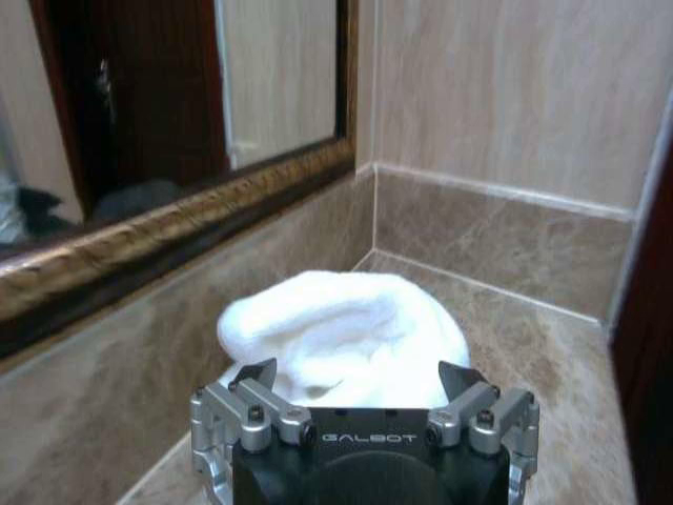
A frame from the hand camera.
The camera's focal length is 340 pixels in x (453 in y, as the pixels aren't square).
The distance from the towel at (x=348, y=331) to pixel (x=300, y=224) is 16.9 cm.
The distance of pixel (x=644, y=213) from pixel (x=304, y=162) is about 42.9 cm.
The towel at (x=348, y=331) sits 28.3 cm from the camera.
